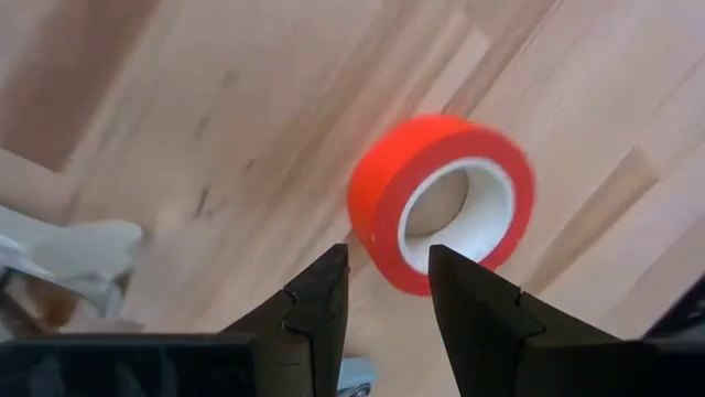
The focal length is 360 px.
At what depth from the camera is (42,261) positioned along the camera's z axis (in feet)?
0.32

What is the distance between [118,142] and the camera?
0.345 ft

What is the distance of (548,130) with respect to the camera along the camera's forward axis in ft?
0.51

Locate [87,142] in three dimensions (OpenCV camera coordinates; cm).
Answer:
(-7.8, -1.7, 10.3)

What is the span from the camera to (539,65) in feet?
0.46

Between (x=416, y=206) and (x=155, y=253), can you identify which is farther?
(x=416, y=206)

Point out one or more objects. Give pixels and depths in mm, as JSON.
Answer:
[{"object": "red tape roll", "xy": [442, 204], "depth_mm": 152}]

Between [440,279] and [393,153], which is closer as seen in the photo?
[440,279]

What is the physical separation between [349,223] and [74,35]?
0.330ft

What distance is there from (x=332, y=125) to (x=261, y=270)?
0.202 ft

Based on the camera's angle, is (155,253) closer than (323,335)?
No

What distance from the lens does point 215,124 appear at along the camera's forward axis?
0.11 m

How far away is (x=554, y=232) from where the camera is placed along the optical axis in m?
0.18

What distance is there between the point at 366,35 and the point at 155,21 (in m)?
0.06

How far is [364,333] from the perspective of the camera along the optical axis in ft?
0.55

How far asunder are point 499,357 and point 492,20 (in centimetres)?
11.5

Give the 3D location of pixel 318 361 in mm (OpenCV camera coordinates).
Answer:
(-7, 29, 65)

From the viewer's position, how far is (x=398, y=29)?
0.12 m
